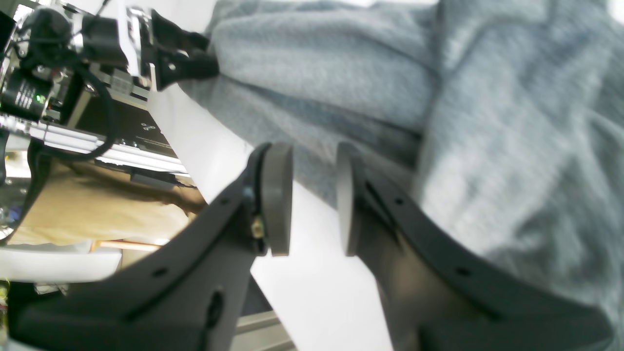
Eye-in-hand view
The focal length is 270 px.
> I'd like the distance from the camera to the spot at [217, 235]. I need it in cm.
About 6.9 centimeters.
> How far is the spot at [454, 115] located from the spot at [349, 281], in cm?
About 13.6 centimeters.
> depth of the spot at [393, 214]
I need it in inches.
About 2.9 inches.
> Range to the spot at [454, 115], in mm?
About 149 millimeters.
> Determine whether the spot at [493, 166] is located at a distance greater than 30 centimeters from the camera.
No.
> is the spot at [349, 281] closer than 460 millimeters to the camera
Yes.
